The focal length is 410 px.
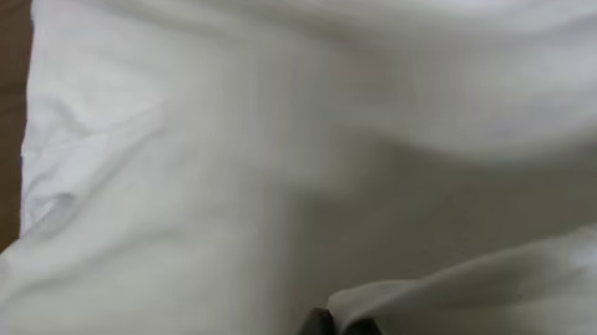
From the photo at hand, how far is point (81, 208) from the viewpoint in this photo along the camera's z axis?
21.2 centimetres

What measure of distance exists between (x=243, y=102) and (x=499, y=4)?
131mm

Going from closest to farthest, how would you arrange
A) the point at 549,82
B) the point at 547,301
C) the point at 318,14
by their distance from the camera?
the point at 547,301 → the point at 549,82 → the point at 318,14

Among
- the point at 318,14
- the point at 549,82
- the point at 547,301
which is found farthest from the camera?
the point at 318,14

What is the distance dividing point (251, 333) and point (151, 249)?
0.209 feet

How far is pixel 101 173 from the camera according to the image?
21.7cm

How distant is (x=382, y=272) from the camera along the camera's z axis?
0.523 feet

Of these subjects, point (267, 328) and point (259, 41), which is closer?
point (267, 328)

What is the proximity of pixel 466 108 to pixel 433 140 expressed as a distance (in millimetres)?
21

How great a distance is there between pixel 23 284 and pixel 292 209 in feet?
0.46

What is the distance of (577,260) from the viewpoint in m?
0.14

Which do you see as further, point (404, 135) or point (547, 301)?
point (404, 135)

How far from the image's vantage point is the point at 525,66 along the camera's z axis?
0.17 metres

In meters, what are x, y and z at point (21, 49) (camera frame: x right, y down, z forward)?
(-0.180, -0.077, 0.282)

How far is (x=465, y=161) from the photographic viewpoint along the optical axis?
0.17 metres

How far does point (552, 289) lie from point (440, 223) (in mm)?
47

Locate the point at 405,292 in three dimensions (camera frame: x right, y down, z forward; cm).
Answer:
(4.2, 4.9, 15.3)

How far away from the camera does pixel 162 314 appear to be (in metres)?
0.18

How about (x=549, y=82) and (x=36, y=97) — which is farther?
(x=36, y=97)

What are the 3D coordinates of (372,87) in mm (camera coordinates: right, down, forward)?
(35, -37, 190)

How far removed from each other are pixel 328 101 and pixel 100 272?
136 millimetres

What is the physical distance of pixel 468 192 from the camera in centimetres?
16.1

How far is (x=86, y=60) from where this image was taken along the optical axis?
22.6 centimetres
